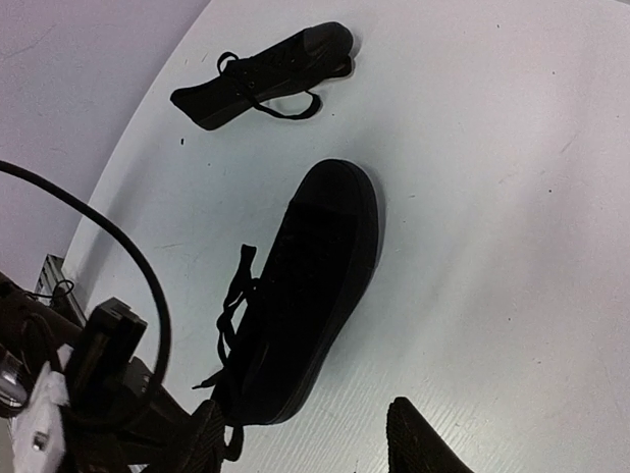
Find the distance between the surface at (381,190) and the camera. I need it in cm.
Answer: ~32.1 centimeters.
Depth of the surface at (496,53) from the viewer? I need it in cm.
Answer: ~29.9 centimeters.
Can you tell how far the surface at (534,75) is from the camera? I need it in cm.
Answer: ~27.3 centimeters.
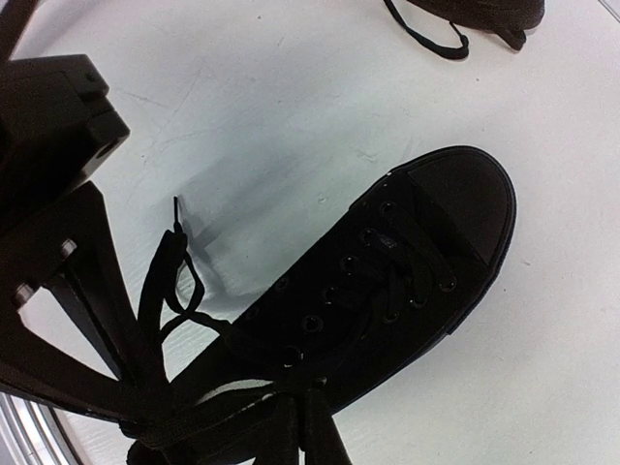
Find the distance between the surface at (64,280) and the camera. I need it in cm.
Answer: ~9.2 centimeters.
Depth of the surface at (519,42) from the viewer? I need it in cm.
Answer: ~20.3 centimeters.
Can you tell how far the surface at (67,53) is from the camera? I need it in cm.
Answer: ~27.3 centimeters.
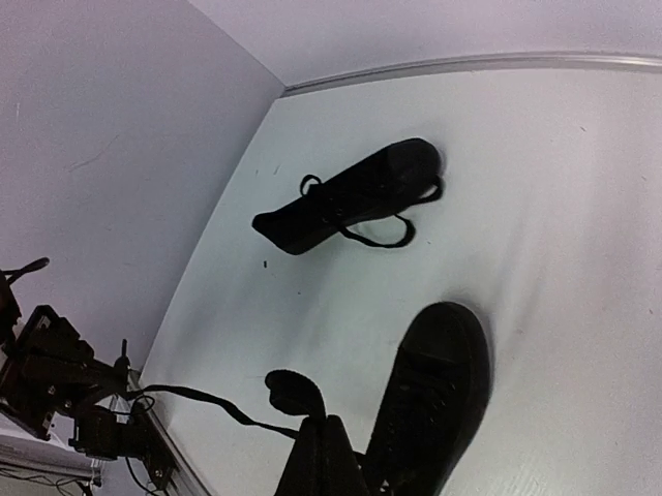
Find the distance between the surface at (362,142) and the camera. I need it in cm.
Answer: ~51.3 centimeters.
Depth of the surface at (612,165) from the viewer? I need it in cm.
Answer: ~26.7 centimeters.
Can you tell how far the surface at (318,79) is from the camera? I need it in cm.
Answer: ~71.2 centimeters.
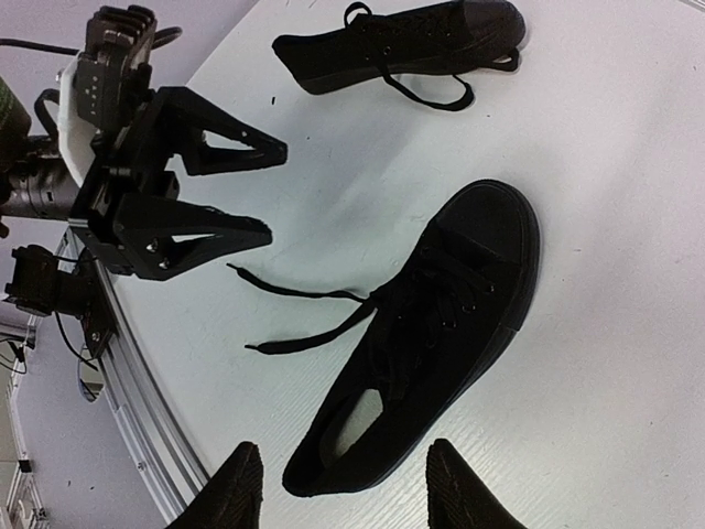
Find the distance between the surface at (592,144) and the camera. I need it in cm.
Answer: ~24.8 centimeters.
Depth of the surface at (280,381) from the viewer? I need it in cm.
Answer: ~32.2 centimeters.
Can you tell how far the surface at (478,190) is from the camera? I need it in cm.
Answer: ~23.9 centimeters.
